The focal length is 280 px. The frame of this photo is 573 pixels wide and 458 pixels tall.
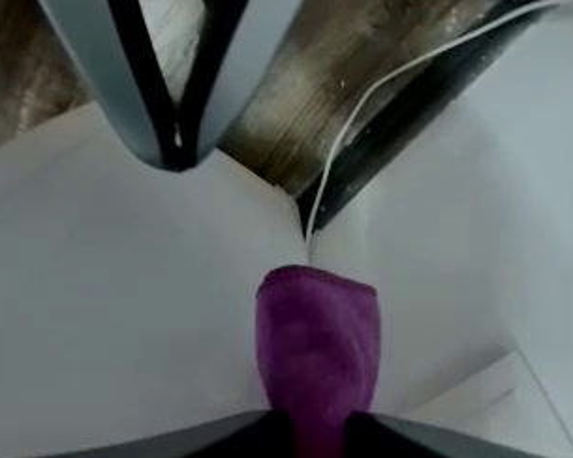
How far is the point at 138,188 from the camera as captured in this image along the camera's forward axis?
0.704 feet

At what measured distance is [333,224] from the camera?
1.054ft

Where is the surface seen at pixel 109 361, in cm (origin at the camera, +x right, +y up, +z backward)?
(-8.3, -5.8, -11.2)

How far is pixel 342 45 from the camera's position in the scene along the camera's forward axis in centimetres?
31.5

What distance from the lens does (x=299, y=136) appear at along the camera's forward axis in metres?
0.38

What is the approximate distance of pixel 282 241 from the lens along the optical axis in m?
0.30

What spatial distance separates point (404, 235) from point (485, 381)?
13.4 centimetres

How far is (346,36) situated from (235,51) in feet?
0.95

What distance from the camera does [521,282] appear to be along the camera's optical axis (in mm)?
121

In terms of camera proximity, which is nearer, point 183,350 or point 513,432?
point 513,432

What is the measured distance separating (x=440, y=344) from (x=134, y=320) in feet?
0.56

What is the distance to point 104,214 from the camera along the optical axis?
173mm

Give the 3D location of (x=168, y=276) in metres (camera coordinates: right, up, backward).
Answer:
(-0.075, -0.029, -0.172)

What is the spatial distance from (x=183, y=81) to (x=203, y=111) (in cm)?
29.0

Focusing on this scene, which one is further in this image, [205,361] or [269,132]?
[269,132]

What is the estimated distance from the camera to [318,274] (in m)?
0.11

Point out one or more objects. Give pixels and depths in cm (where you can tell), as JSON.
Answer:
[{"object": "purple cloth", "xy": [320, 333], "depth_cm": 9.9}, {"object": "water dispenser", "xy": [40, 295]}]

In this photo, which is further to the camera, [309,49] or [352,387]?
[309,49]
